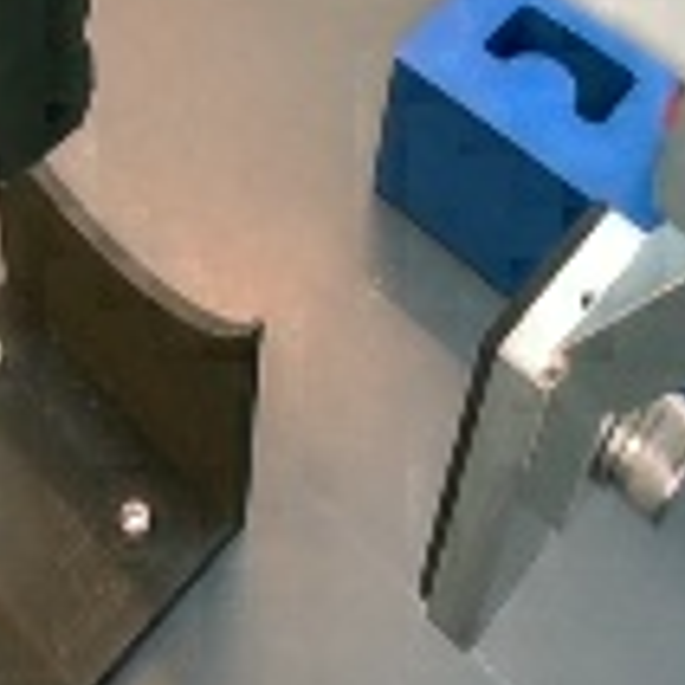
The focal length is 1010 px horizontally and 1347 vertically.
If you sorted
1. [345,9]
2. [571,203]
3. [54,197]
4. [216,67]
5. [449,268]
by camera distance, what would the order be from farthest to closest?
[345,9], [216,67], [449,268], [571,203], [54,197]

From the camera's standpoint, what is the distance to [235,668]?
31.2 cm

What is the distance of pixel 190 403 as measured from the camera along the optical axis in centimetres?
31.7

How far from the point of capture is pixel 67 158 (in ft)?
1.375

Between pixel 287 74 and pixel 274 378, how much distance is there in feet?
0.435

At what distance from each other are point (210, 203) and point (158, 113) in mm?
47

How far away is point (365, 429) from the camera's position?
0.367 m

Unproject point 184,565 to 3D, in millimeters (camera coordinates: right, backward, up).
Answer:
(-51, -320, -54)

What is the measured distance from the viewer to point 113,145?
0.426 metres

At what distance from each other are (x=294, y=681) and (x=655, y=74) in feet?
0.724

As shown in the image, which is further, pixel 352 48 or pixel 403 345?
pixel 352 48

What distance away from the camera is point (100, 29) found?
0.464 m

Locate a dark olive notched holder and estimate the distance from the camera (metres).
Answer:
[22, 500], 0.324 metres

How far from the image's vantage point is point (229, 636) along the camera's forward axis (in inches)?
12.48

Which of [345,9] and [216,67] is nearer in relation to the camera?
[216,67]

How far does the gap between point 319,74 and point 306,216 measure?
2.70 inches

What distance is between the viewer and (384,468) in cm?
35.9

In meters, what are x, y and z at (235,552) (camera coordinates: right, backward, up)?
(-0.036, -0.334, -0.053)
